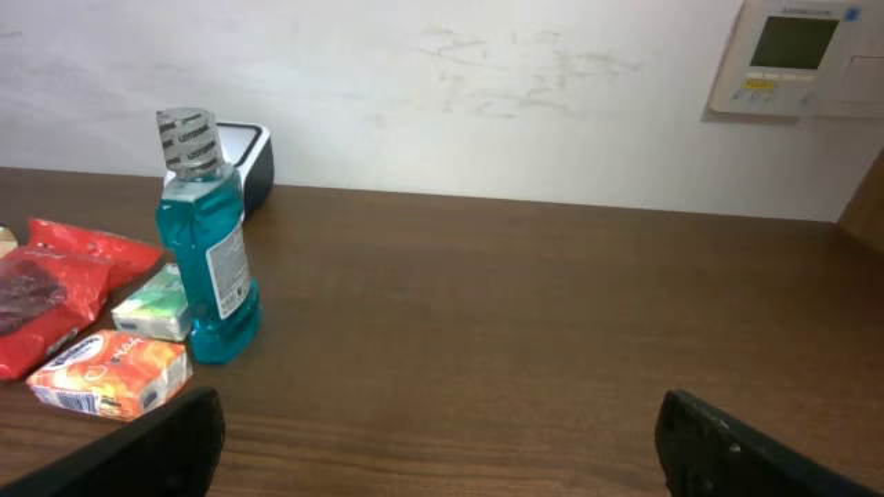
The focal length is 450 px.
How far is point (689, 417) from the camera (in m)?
0.083
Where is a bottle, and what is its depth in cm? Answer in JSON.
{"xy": [200, 211], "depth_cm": 27.3}
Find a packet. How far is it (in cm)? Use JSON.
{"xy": [115, 377], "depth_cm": 27.1}
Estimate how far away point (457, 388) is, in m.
0.324
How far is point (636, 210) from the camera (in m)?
0.633
